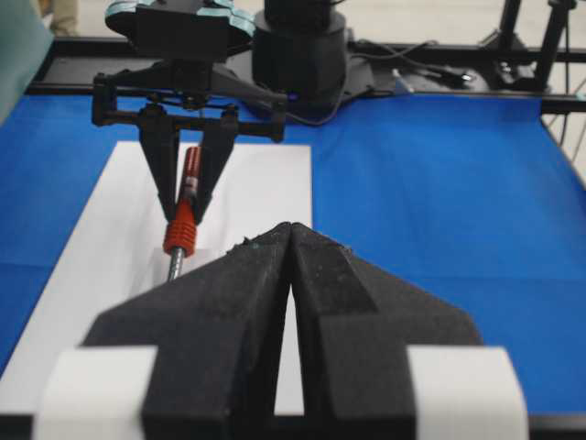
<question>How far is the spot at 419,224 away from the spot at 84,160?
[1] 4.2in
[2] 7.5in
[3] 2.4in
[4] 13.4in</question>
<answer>4</answer>
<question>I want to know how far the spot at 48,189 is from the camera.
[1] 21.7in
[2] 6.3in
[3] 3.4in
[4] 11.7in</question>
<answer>1</answer>
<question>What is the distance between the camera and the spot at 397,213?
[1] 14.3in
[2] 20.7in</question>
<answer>2</answer>
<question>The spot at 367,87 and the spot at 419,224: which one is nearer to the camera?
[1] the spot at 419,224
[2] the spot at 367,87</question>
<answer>1</answer>
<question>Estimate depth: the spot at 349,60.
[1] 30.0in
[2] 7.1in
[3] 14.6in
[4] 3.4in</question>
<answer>1</answer>
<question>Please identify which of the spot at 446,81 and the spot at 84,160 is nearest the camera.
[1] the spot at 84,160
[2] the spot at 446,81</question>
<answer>1</answer>
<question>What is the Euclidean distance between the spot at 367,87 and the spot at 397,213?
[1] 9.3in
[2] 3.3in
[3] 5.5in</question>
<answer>1</answer>
